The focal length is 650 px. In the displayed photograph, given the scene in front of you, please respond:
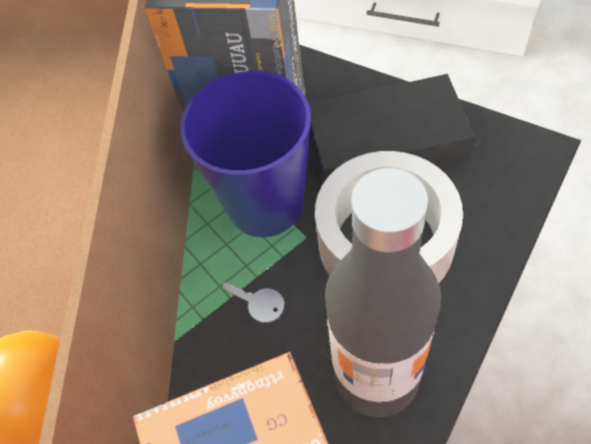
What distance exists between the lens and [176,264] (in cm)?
49.7

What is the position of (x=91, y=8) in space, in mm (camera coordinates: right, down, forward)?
(-199, -208, 631)

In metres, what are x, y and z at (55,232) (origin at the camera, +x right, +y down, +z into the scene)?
(-0.201, 0.009, 0.539)

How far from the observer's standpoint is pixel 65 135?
592 mm

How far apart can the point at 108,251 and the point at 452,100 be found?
0.31m

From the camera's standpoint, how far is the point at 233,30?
445mm

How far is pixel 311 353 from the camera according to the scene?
18.47 inches

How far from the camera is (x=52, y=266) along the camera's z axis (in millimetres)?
522

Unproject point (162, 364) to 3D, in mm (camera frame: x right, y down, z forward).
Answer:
(-94, 100, 450)

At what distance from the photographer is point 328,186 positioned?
1.588ft

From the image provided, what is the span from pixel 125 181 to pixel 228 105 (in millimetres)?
125

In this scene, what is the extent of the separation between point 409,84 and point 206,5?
195 mm

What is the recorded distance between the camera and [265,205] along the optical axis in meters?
0.47

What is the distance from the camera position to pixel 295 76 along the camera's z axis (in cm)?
52.0

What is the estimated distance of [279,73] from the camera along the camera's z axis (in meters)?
0.47
